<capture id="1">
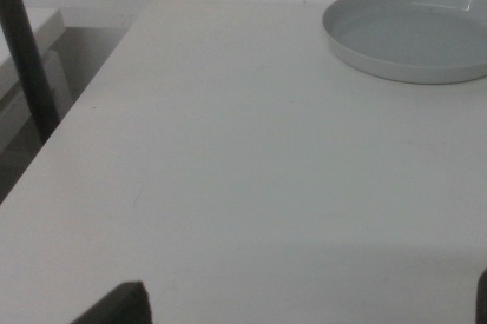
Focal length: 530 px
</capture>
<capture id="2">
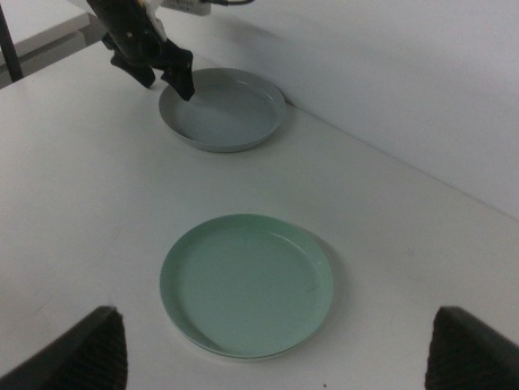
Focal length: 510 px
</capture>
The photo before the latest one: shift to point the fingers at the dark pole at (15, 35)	201mm left and 24mm up
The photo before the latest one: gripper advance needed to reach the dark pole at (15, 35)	285mm
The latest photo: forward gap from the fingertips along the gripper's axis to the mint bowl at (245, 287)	383mm
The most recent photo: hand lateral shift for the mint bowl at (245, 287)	15mm left
